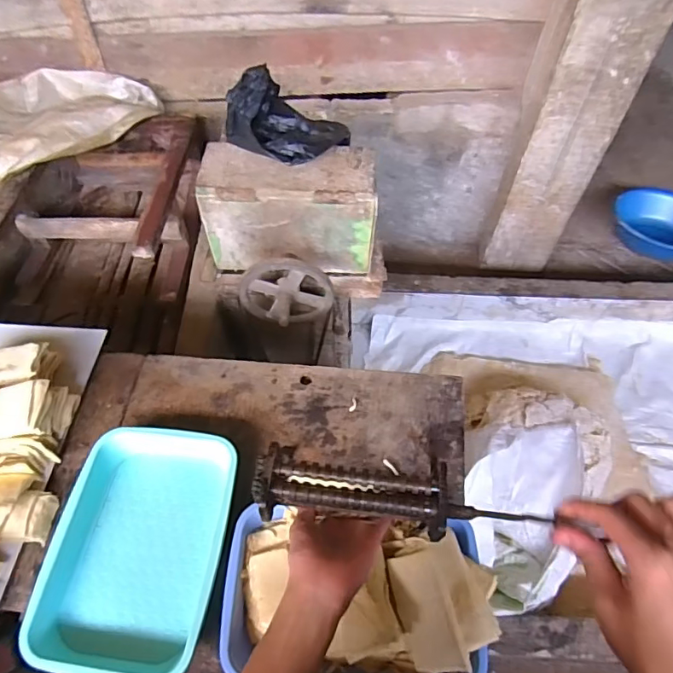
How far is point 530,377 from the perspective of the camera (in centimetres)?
169.2

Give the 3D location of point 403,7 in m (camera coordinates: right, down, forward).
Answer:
(0.189, -0.928, 1.524)

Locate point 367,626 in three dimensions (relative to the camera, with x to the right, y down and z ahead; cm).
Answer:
(3.4, 32.2, 53.1)

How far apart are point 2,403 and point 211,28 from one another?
1.306 metres

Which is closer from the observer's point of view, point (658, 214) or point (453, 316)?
point (453, 316)

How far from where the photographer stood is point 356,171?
1005mm

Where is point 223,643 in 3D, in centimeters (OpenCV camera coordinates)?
(-13.3, 36.5, 56.5)

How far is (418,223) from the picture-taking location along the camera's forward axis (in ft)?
6.735

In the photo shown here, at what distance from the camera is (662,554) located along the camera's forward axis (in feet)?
1.027

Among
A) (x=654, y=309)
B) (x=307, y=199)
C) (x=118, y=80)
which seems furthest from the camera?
(x=654, y=309)

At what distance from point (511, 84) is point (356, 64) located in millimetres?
504

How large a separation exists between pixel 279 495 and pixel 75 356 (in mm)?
535

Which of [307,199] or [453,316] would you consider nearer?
[307,199]

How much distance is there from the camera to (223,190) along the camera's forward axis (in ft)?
3.247

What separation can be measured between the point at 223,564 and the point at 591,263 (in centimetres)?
192.6

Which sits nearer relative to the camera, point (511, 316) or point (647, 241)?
point (511, 316)

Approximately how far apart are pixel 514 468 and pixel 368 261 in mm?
715

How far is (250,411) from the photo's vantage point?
0.784 meters

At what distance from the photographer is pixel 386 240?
2111mm

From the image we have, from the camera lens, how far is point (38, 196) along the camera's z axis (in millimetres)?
1565

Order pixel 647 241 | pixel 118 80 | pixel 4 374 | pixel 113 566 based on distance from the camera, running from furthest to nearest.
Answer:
pixel 647 241 → pixel 118 80 → pixel 4 374 → pixel 113 566

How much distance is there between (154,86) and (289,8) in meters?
0.478

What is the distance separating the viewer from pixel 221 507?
0.650m
